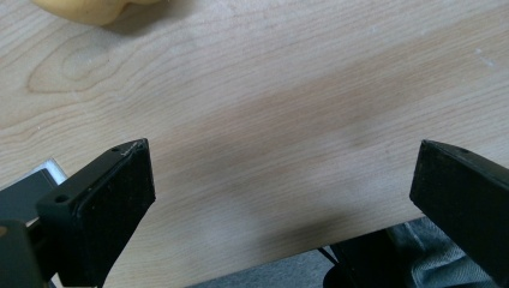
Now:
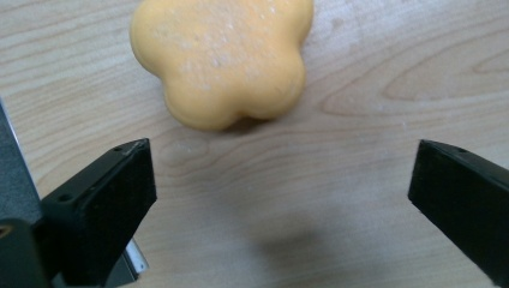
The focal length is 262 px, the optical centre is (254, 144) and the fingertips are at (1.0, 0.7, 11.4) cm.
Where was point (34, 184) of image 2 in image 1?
out of view
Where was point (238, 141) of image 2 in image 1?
[134, 44]
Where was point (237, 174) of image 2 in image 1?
[142, 80]
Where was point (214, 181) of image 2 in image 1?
[120, 91]
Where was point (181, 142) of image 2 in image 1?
[80, 52]
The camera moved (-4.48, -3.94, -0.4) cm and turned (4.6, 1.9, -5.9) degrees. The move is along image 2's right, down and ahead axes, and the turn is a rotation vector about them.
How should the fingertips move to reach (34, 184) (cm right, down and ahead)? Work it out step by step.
Same point in image 1: out of view, so can't triangulate
Estimated depth ≈ 13.2 cm
Right of the camera ≈ -11.3 cm
Down from the camera ≈ 2.0 cm
From the fingertips = (right, down, depth) - fingertips = (-11.3, 2.0, 13.2) - (1.0, 0.7, 11.4) = (-12.3, 1.3, 1.8) cm
Between the fingers? no
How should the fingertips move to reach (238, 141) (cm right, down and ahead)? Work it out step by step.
Same point in image 1: (134, 44)
Lens distortion: small
With the camera's turn undone = (134, 44) rotated by (-4.6, -1.9, 5.9) degrees = (137, 54)
Parallax in x = 137 - 238 = -101 px
Pixels from centre = 137 - 254 = -117 px
Depth = (focal length * move right - pixels from centre * move ahead) / parallax = (262 * (-4.48) - (-117) * (-0.4)) / (-101) = (-1173.76 - 46.8) / (-101) = -1220.56 / (-101) = 12.1 cm
Right of the camera = (x - centre x) * depth / focal length = (238 - 254) * 12.1 / 262 = -0.7 cm
Down from the camera = (y - centre y) * depth / focal length = (141 - 144) * 12.1 / 262 = -0.1 cm
From the fingertips = (right, down, depth) - fingertips = (-0.7, -0.1, 12.1) - (1.0, 0.7, 11.4) = (-1.7, -0.8, 0.7) cm
Between the fingers? maybe
